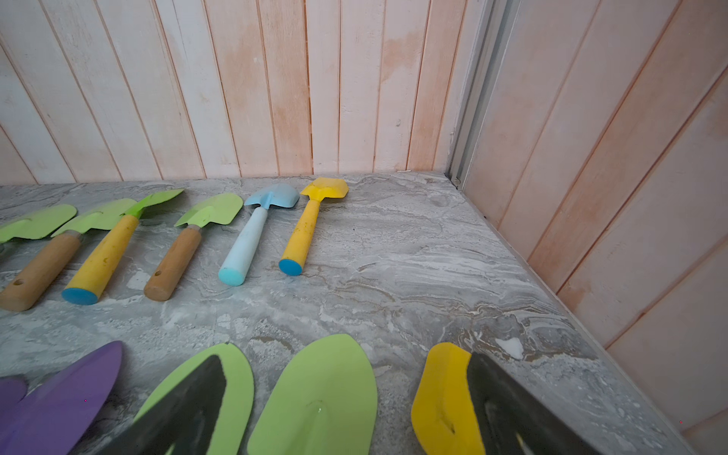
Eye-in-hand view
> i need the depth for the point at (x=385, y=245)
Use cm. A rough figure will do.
about 32 cm
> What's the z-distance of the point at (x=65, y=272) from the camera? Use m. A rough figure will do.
about 0.27 m
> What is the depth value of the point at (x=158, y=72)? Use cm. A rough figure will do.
about 38 cm
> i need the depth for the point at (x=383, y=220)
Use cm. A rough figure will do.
about 36 cm
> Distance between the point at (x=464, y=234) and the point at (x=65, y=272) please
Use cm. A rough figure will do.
about 46 cm
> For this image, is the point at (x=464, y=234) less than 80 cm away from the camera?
yes
